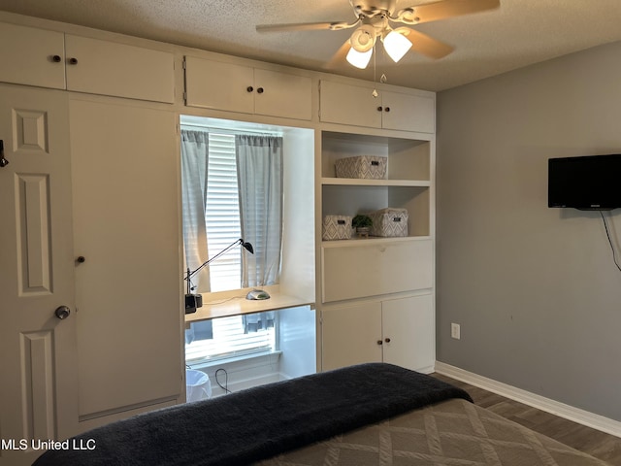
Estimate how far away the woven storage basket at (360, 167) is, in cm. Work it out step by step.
Edges: (334, 166), (387, 167)
True span ≈ 39.7 cm
Span in the image = √((387 - 334)² + (167 - 166)²) = 53 px
Focal length ≈ 470 px
Depth = focal length · true span / span in the image = 470 · 39.7 / 53 = 352.1 cm
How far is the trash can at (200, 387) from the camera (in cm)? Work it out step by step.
Edges: (192, 369), (192, 402)
True span ≈ 21.2 cm
Span in the image = 402 - 369 = 33 px
Depth = focal length · true span / span in the image = 470 · 21.2 / 33 = 301.9 cm
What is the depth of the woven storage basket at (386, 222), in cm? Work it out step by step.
Edges: (369, 215), (408, 215)
True span ≈ 31.1 cm
Span in the image = 408 - 369 = 39 px
Depth = focal length · true span / span in the image = 470 · 31.1 / 39 = 374.8 cm
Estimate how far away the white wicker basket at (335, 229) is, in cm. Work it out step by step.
Edges: (322, 227), (352, 227)
True span ≈ 22.0 cm
Span in the image = 352 - 322 = 30 px
Depth = focal length · true span / span in the image = 470 · 22.0 / 30 = 344.7 cm
